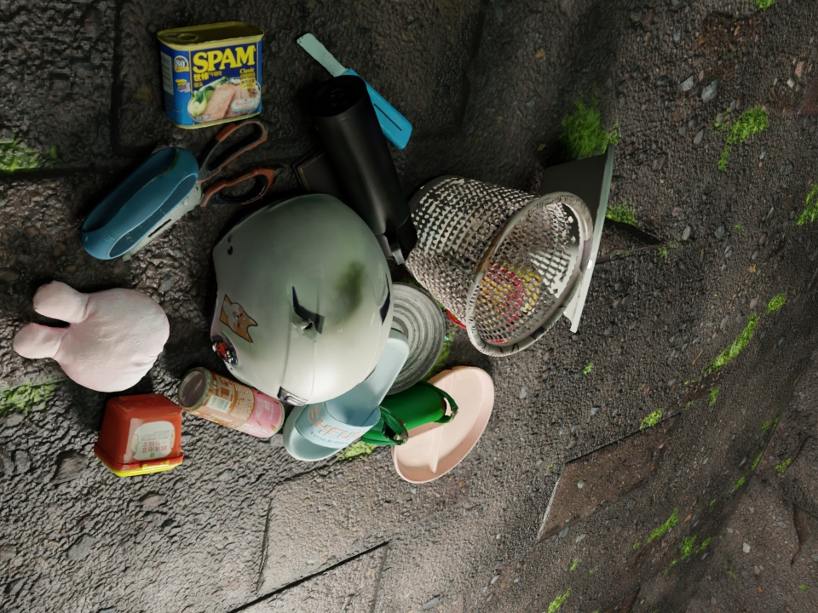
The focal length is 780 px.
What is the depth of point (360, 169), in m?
0.881
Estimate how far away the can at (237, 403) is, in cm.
99.5
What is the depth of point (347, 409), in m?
1.044
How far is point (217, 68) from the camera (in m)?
0.746
